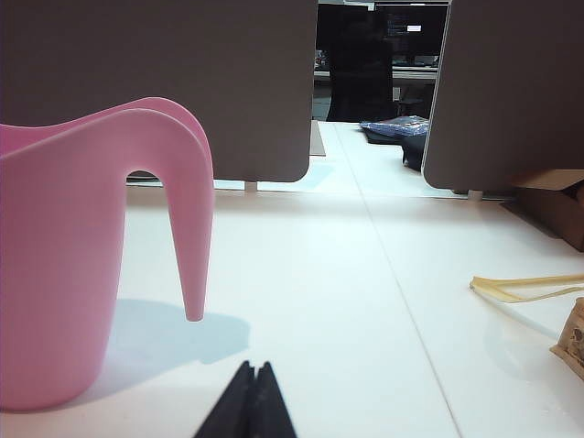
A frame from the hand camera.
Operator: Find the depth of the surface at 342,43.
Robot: approximately 2723 millimetres
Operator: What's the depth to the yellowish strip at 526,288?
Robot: approximately 481 millimetres
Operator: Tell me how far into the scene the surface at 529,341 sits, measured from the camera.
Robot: approximately 395 millimetres
